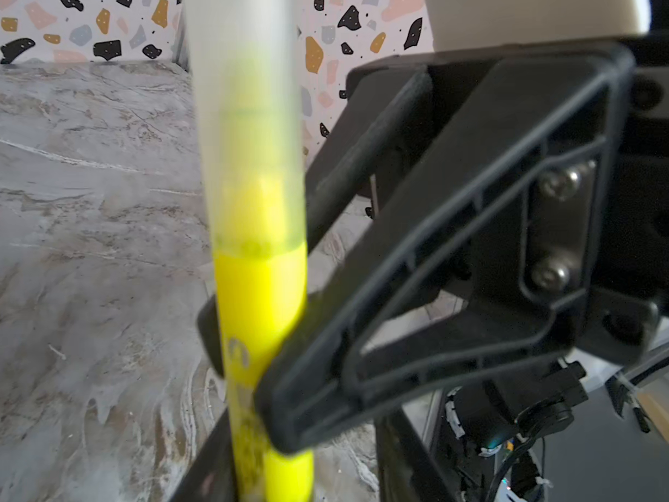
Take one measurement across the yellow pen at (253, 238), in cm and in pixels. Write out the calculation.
Physical size ≈ 1.5 cm
Edge pixels: (211, 241), (305, 236)
Apparent size = √((305 − 211)² + (241 − 236)²) = 94 px
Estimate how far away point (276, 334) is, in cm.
5.9
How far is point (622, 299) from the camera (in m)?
0.083
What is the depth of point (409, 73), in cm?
9.8
